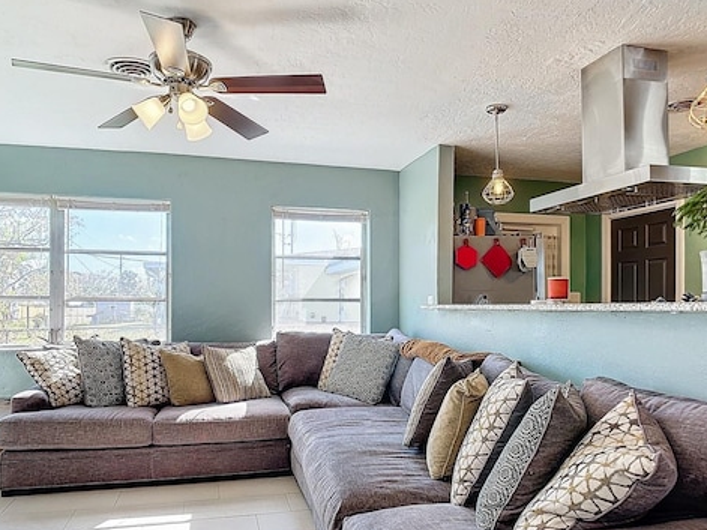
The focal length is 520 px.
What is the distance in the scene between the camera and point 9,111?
3563 millimetres

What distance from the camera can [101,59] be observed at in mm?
2754

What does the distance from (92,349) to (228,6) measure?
2.64 metres

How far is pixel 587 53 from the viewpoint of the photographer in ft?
8.92

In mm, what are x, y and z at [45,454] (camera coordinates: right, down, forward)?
(-1939, 1195, 3229)

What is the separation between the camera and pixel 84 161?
14.7 ft

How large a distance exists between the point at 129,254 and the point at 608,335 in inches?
153

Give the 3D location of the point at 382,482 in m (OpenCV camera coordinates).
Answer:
(0.12, 0.88, 2.06)

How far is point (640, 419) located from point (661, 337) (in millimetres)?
606

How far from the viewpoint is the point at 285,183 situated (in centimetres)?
493

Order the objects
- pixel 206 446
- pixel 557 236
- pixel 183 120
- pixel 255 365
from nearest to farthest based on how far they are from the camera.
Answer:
pixel 183 120
pixel 206 446
pixel 255 365
pixel 557 236

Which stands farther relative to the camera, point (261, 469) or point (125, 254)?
point (125, 254)

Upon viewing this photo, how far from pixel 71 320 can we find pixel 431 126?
3357 millimetres

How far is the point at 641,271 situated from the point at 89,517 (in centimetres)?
501

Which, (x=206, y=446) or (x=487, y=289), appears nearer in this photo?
(x=206, y=446)

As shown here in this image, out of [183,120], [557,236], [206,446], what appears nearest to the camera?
[183,120]

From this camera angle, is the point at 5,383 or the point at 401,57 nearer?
the point at 401,57

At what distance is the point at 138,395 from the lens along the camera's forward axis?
3681 mm

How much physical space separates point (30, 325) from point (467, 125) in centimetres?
387

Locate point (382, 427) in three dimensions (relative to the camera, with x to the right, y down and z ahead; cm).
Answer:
(16, 93, 294)

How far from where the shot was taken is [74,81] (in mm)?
3053

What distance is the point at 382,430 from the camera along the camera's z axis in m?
2.87

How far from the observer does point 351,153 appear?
4.61 meters
